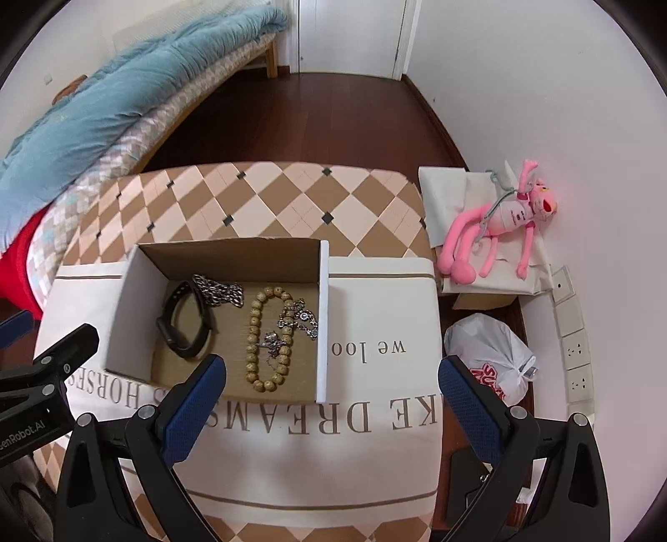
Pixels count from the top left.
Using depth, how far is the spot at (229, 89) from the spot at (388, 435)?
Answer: 222.7 cm
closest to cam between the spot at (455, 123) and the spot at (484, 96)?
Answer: the spot at (484, 96)
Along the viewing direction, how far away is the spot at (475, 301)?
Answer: 61.8 cm
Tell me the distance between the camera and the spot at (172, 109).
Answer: 50.8 cm
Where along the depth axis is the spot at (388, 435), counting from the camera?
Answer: 19.5 cm
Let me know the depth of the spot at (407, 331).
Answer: 24.0 cm
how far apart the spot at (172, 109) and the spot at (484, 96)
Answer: 113.0 cm
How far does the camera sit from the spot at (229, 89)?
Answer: 145.2 cm
